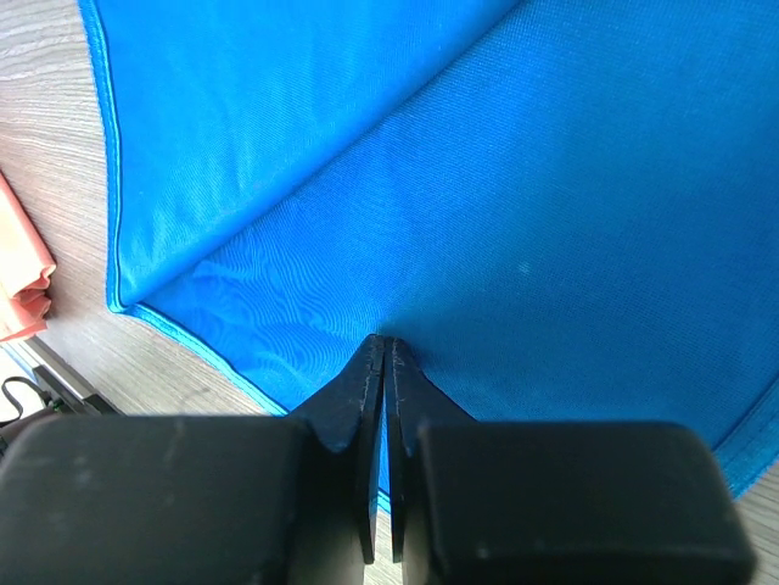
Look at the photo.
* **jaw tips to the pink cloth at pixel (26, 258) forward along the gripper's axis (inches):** 6.5
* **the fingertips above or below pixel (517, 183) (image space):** below
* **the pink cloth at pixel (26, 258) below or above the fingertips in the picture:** above
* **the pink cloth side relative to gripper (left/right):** left
